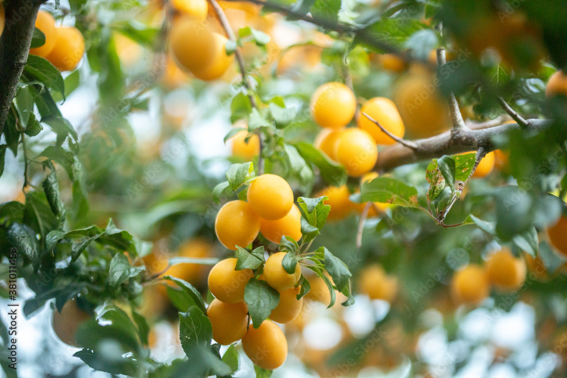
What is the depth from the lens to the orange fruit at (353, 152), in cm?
97.5
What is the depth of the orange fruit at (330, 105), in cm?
99.4
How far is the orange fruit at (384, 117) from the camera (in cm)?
100.4
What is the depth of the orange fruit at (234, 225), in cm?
89.7
